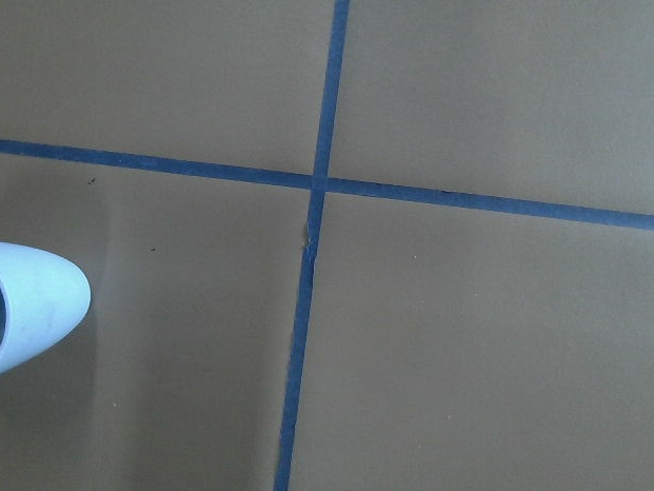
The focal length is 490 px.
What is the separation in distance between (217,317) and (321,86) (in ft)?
0.585

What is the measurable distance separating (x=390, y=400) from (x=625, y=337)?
17.0 centimetres

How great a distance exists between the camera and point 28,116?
0.344 meters

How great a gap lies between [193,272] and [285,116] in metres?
0.128

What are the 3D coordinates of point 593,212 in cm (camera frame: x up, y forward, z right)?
(2.3, 34.1, 18.6)

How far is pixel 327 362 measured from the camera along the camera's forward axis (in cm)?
34.2

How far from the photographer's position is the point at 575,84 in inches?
13.44

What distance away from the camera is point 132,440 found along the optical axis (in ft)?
1.125

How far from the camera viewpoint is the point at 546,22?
1.120 feet

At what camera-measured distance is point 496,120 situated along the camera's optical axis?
0.342 meters

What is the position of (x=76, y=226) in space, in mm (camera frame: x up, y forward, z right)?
(14, 344, -177)

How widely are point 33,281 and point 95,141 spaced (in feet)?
0.396

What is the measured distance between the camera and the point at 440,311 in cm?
34.2

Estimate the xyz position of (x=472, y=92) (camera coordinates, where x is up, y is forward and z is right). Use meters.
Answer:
(0.108, 0.342, 0.102)

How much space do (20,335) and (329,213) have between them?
0.197m

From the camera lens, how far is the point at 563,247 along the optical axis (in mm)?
341

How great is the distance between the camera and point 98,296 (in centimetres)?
34.4

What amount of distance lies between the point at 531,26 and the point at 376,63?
11.2 centimetres
